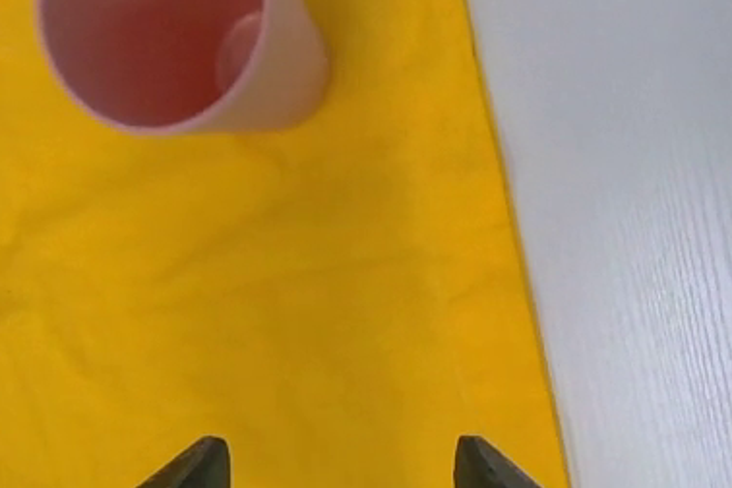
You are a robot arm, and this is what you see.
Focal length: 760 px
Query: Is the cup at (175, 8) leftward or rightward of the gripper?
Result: left
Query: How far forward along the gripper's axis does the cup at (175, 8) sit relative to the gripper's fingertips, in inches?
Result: 9.3
